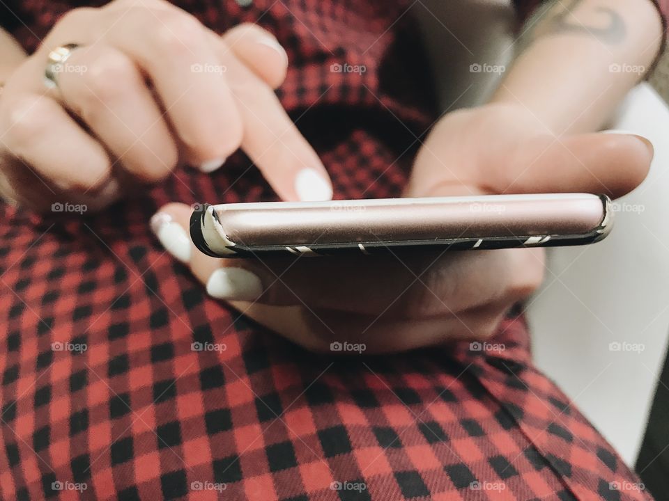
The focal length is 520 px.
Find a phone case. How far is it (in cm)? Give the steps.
Pixel: (406, 225)
Endpoints: (190, 232), (612, 221)
Apparent span = √((612 - 190)² + (232 - 221)²) = 422 px
Actual span ≈ 7.4 cm
Depth = focal length · actual span / apparent span = 520 · 7.4 / 422 = 9.1 cm
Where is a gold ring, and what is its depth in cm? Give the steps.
Pixel: (57, 63)
Endpoints: (46, 85), (67, 44)
Apparent span = √((67 - 46)² + (85 - 44)²) = 46 px
Actual span ≈ 1.2 cm
Depth = focal length · actual span / apparent span = 520 · 1.2 / 46 = 13.6 cm
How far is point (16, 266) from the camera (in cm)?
17.8
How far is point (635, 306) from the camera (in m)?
0.154
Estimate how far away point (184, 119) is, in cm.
13.4
